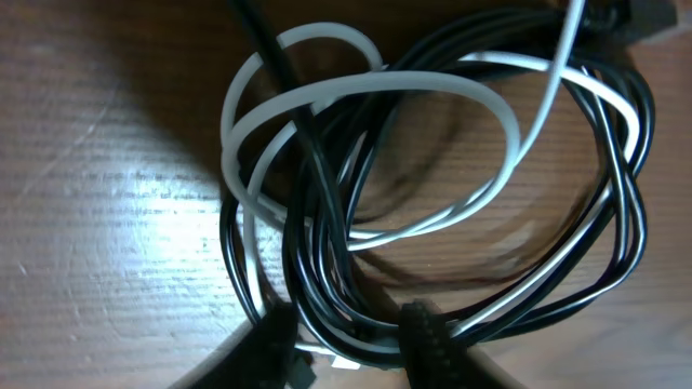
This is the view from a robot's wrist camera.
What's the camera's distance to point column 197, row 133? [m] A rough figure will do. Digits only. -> 0.09
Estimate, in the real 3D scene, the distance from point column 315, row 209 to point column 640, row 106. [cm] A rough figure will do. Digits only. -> 12
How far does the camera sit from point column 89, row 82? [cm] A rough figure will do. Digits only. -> 8
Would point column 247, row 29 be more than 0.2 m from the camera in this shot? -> Nope
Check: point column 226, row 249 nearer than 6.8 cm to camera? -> Nope
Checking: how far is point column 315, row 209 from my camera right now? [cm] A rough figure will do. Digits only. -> 10
